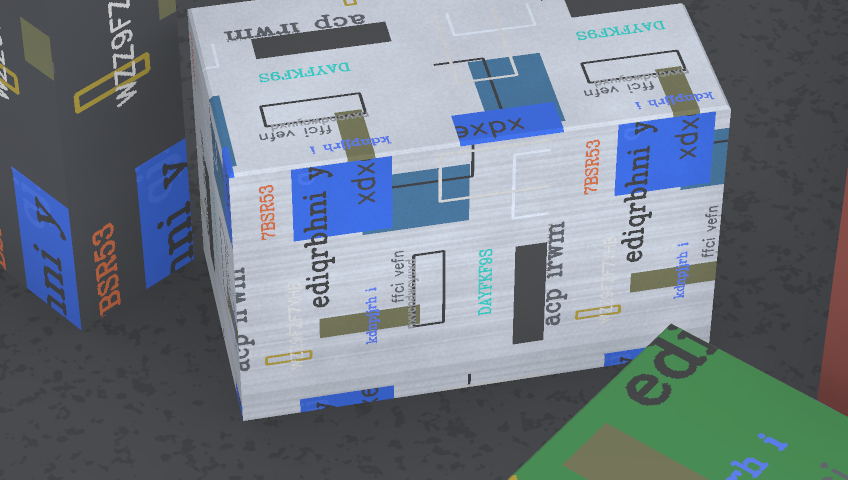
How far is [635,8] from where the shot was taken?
0.705 meters

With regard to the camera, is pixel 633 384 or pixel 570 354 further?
pixel 570 354

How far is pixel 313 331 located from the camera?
0.699 meters

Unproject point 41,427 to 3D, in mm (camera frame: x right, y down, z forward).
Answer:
(-93, 46, 714)

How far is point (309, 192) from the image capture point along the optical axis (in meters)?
0.669

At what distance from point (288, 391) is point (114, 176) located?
68mm

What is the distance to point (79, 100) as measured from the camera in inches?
27.25

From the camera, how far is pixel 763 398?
64.4 cm

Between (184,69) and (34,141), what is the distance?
0.379ft

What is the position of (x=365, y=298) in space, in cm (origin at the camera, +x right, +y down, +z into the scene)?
(-1.4, 1.4, 69.5)

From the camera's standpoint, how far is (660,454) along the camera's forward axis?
0.632 m

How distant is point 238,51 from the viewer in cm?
69.3

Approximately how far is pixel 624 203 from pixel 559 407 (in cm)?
5.8

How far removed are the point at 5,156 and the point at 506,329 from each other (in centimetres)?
13.0

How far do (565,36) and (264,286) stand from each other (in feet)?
0.306

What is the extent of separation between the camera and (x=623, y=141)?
678 millimetres

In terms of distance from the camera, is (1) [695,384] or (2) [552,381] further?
(2) [552,381]

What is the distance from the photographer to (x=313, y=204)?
67.1 centimetres

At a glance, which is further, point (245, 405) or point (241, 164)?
point (245, 405)

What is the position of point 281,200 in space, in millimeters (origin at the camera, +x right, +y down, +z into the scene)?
(-33, -9, 669)

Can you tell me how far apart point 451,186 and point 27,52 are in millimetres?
104
